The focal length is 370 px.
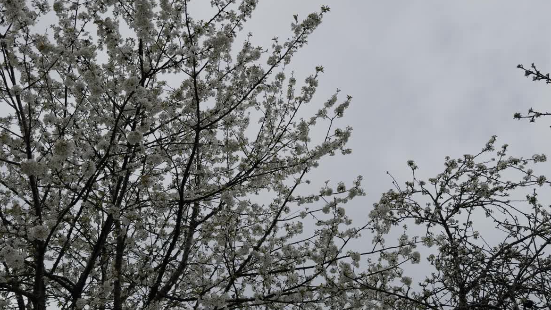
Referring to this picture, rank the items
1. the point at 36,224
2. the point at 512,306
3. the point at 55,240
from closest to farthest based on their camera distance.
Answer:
1. the point at 512,306
2. the point at 36,224
3. the point at 55,240

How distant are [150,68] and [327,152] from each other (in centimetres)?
323

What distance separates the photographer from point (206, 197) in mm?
5922

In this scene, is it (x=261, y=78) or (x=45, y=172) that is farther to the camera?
(x=261, y=78)

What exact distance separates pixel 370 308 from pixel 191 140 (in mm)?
4514

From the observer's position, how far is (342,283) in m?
5.38

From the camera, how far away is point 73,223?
4.55m

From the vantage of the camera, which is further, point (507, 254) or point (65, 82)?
point (65, 82)

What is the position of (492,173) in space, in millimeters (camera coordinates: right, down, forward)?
(4497, 382, 7554)

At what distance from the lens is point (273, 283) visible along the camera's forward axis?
6375 millimetres

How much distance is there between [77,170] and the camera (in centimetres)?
613

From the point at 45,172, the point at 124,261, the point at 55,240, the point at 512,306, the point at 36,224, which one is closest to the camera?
the point at 512,306

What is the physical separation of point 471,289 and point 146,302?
4.33m

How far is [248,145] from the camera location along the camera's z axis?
265 inches

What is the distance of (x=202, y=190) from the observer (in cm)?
611

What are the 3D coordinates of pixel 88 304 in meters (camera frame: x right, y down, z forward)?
(-2.82, 2.25, 5.68)

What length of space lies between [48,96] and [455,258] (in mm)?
6496

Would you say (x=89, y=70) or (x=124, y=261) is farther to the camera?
(x=124, y=261)

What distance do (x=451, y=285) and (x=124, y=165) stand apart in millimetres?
4541

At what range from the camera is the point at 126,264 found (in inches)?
258

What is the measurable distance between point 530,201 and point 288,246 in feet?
12.6

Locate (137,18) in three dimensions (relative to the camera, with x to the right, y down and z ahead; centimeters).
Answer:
(-166, -165, 449)

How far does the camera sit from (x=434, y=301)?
3.53m
